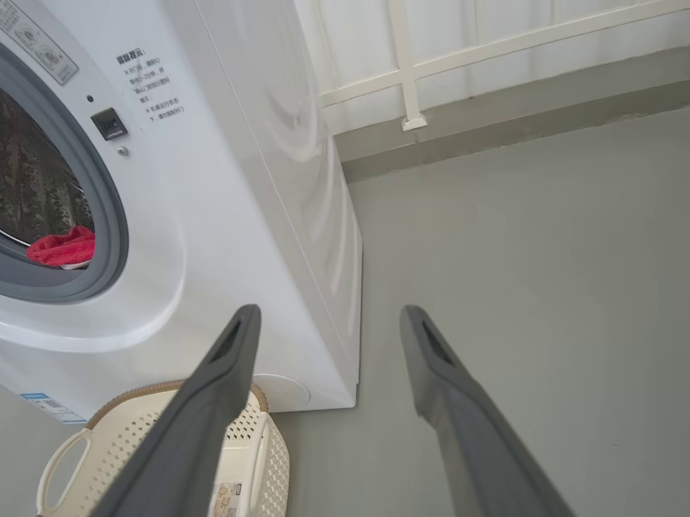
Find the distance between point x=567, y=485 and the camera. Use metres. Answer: 0.379 m
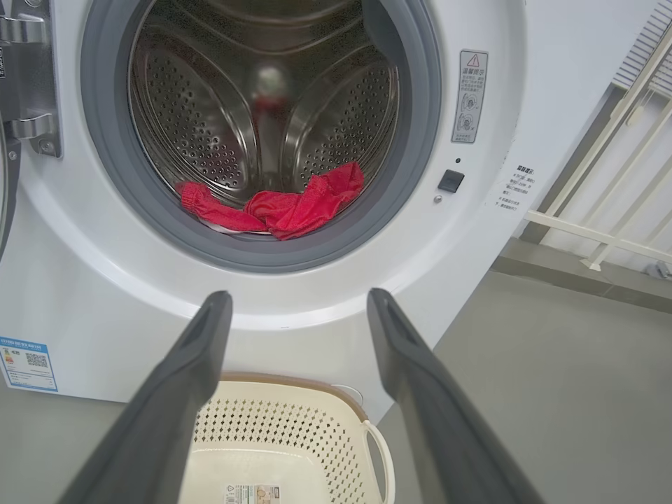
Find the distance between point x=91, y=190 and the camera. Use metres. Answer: 0.312 m
